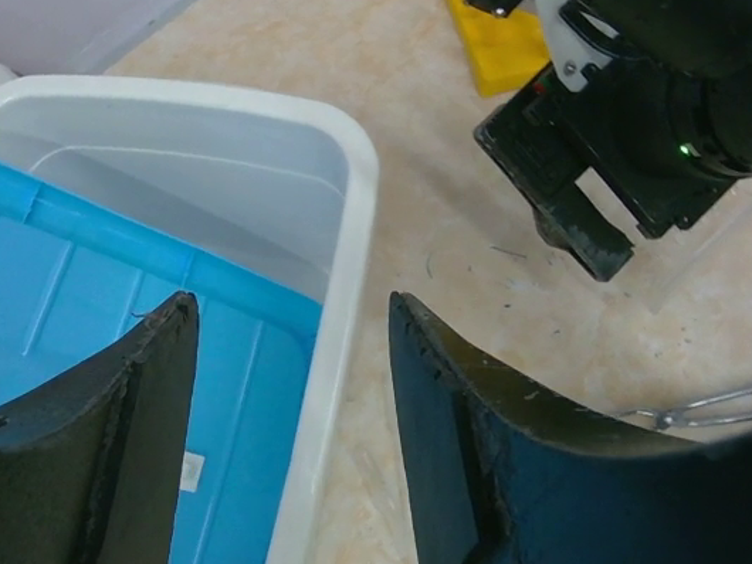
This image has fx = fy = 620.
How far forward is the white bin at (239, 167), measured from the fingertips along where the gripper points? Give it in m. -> roughly 0.165 m
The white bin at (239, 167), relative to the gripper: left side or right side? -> left
